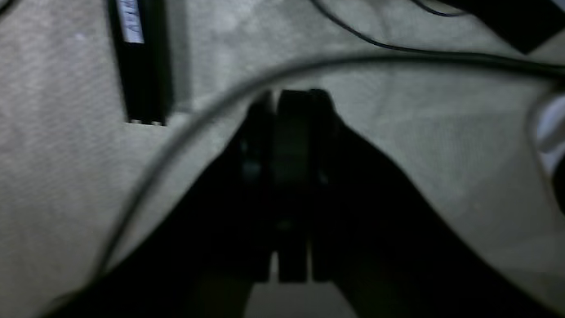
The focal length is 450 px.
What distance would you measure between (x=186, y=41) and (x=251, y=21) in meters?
0.091

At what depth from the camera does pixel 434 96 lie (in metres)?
0.616

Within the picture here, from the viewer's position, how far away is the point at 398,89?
615mm

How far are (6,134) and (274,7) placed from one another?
1.510 feet

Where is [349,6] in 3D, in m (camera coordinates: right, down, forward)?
(0.086, -0.192, 0.553)

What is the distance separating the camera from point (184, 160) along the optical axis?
0.734 m

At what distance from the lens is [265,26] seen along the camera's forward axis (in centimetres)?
58.0

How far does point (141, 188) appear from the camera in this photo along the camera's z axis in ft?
2.553

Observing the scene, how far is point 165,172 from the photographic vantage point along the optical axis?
0.753 metres

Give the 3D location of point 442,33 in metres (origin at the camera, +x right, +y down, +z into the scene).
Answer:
(0.210, -0.164, 0.564)

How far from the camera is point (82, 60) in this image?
2.070 ft

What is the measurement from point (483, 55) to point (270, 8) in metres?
0.289

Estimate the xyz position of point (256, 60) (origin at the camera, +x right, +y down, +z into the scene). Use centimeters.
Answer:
(-3.3, -13.3, 61.2)

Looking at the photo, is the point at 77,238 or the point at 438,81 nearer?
the point at 438,81

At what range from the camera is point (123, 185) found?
2.552 feet

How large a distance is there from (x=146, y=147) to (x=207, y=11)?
251 millimetres

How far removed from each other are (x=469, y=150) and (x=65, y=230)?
28.34 inches

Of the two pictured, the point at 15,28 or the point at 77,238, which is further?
the point at 77,238

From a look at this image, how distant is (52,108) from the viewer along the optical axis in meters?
0.684

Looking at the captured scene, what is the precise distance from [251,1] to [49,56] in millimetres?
288
